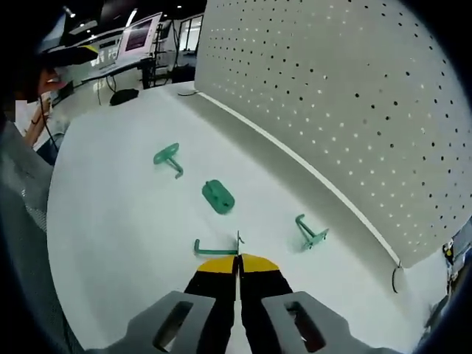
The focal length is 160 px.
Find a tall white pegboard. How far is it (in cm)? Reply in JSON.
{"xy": [354, 96], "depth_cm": 14.0}
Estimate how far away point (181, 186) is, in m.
0.183
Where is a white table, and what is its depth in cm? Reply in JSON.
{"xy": [125, 243], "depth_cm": 12.0}
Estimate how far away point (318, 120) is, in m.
0.202
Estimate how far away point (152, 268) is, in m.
0.114
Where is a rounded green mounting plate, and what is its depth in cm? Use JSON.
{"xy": [218, 197], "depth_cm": 17.2}
